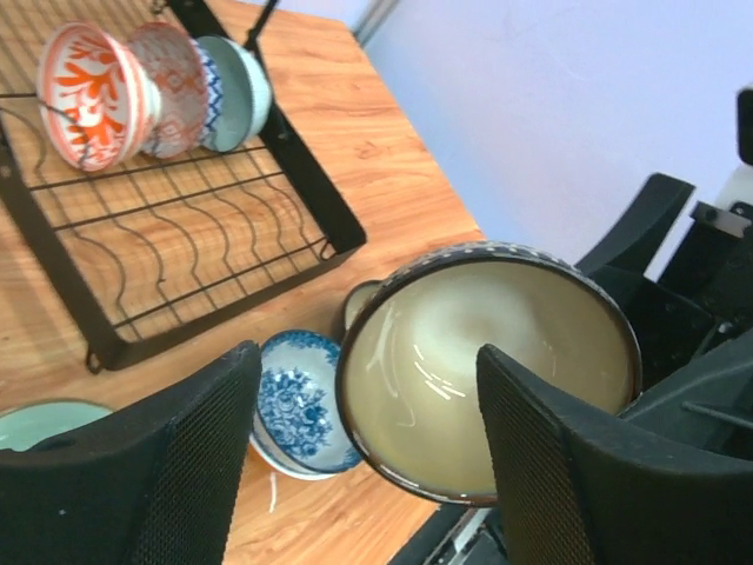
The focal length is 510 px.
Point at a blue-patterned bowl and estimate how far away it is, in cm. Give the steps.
Location: (295, 400)
Endpoints: (288, 330), (316, 471)
Apparent size = sqrt((316 - 288)^2 + (471 - 330)^2) = 144 px
Physical size ≈ 11.3 cm
Distance from the camera = focal length * physical size / apparent size = 510 * 11.3 / 144 = 40.0 cm
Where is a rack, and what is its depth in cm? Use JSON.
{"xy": [171, 240], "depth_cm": 47.0}
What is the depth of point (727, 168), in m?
0.659
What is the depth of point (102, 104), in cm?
43.6
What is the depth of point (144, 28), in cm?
44.5
